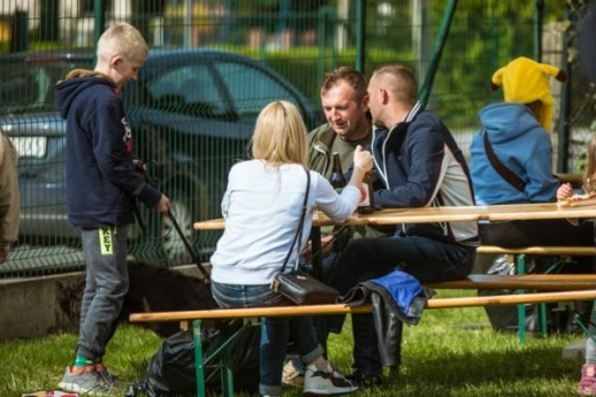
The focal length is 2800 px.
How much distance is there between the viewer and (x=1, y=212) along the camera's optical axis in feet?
42.3

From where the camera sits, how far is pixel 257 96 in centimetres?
2033

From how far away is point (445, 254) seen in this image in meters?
14.0

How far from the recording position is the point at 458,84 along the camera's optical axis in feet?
77.7

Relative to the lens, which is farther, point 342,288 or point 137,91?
point 137,91

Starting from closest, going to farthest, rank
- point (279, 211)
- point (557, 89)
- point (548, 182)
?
point (279, 211)
point (548, 182)
point (557, 89)

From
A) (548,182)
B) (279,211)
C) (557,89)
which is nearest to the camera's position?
(279,211)

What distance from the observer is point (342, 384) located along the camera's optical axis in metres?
13.4

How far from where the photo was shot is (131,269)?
1489cm

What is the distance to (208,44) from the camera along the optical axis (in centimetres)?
1966

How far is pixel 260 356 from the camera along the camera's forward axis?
43.4ft

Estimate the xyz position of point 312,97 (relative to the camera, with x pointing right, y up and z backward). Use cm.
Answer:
(11, 76, -2103)

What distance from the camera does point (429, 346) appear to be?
16.6 meters

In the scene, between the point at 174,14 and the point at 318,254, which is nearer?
the point at 318,254

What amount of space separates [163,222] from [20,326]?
232cm

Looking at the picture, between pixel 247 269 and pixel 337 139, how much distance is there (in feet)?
9.22

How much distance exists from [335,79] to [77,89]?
1.57 metres

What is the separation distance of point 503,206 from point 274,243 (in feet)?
6.49

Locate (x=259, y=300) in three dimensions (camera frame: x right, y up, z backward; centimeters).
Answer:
(-18, -47, -1284)

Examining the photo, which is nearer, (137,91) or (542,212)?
(542,212)

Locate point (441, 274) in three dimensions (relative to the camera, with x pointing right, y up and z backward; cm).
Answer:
(72, -38, -1404)

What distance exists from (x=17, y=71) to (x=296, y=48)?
3990mm

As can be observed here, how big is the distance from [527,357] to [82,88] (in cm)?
325
